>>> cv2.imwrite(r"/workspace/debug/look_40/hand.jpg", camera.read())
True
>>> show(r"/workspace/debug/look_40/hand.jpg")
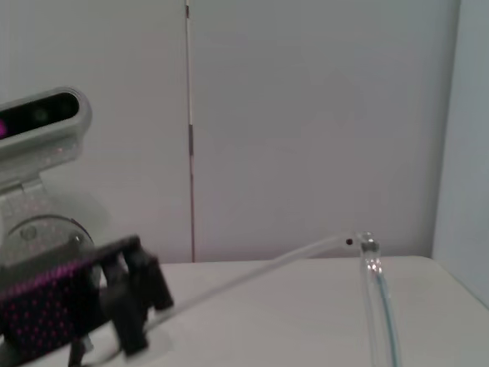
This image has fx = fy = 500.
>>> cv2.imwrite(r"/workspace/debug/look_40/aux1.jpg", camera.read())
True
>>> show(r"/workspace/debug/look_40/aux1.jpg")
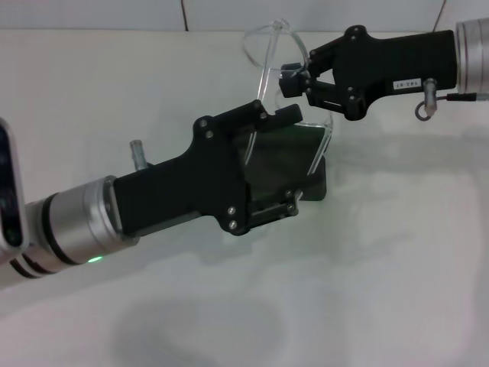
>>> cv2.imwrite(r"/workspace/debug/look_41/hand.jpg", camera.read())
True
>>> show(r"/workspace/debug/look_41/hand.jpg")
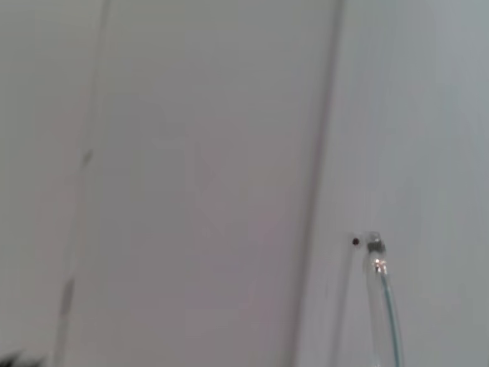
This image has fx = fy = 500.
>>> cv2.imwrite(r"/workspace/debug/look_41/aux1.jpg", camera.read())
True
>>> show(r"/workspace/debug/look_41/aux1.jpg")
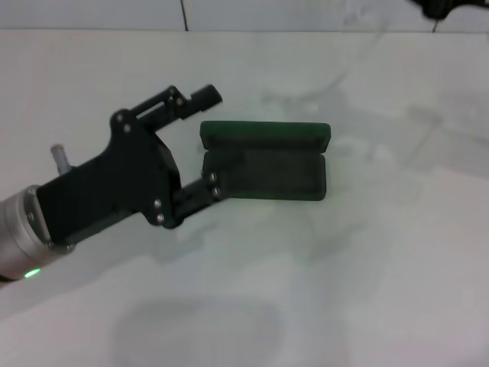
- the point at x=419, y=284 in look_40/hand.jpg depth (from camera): 73.0 cm.
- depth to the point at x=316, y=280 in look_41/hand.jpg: 82.4 cm.
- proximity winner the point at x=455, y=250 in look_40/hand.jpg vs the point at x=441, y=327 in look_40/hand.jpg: The point at x=441, y=327 in look_40/hand.jpg.
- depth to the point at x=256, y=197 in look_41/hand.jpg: 81.0 cm.
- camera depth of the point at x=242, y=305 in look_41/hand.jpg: 82.1 cm.
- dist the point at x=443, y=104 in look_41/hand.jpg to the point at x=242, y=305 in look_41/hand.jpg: 43.2 cm.
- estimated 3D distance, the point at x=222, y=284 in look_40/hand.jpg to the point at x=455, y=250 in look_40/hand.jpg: 35.4 cm.
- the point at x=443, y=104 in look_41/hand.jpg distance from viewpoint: 65.5 cm.
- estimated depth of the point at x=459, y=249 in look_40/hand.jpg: 74.8 cm.
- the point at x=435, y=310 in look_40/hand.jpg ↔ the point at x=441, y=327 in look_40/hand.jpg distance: 3.9 cm.
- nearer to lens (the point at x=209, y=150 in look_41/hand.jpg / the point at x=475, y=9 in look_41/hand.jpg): The point at x=475, y=9 in look_41/hand.jpg.
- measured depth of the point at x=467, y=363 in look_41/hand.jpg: 65.5 cm.
